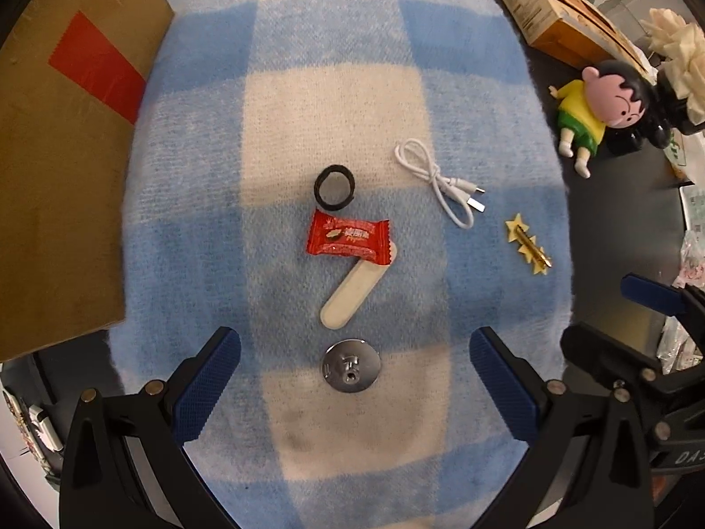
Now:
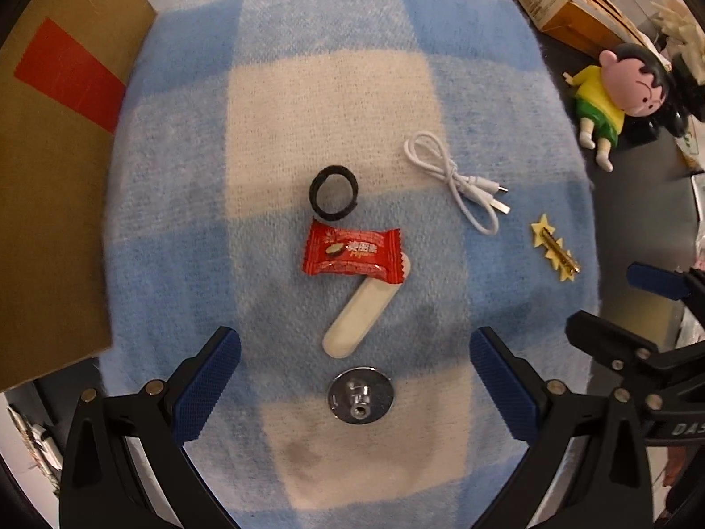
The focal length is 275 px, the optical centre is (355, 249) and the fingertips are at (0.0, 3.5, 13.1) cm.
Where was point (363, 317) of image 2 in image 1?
[355, 294]
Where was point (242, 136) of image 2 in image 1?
[256, 135]
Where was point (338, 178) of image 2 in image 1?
[338, 176]
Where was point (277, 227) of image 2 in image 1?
[284, 215]
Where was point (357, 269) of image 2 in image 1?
[352, 251]
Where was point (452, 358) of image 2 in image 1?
[432, 336]
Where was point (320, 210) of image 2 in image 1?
[322, 201]
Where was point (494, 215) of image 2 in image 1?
[470, 212]
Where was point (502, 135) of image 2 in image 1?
[483, 143]
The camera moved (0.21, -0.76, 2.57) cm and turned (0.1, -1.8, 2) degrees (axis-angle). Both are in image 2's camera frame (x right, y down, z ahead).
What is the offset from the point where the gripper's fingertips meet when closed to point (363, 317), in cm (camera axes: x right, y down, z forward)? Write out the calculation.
In image 1: (355, 294)
Lens distortion: small
Corrected for the turn = (355, 294) rotated by (-0.1, 1.8, -2) degrees = (365, 294)
Parallax in y = 294 - 317 = -23 px
Pixels from centre = 294 - 249 = 45 px
Depth = (focal length * move down - pixels from centre * move ahead) / parallax = (275 * (-0.76) - 45 * 2.57) / (-23) = (-209 - 115.65) / (-23) = -324.65 / (-23) = 14.1 cm
Right of the camera = (x - centre x) * depth / focal length = (363 - 355) * 14.1 / 275 = 0.4 cm
Down from the camera = (y - centre y) * depth / focal length = (317 - 249) * 14.1 / 275 = 3.5 cm
From the fingertips = (right, down, depth) - fingertips = (0.4, 3.5, 14.1) - (0.0, 3.5, 13.1) = (0.4, 0.0, 1.0) cm
Between the fingers? maybe
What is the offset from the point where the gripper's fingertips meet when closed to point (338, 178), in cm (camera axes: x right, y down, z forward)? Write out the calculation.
In image 1: (338, 176)
Lens distortion: small
Corrected for the turn = (338, 176) rotated by (-0.1, 1.8, -2) degrees = (344, 177)
Parallax in x = 344 - 338 = 6 px, too small to triangulate
Depth by eye ~ 13.7 cm
Right of the camera = (x - centre x) * depth / focal length = (338 - 355) * 13.7 / 275 = -0.8 cm
Down from the camera = (y - centre y) * depth / focal length = (178 - 249) * 13.7 / 275 = -3.5 cm
From the fingertips = (right, down, depth) - fingertips = (-0.8, -3.5, 13.7) - (0.0, 3.5, 13.1) = (-0.8, -7.0, 0.6) cm
Between the fingers? no
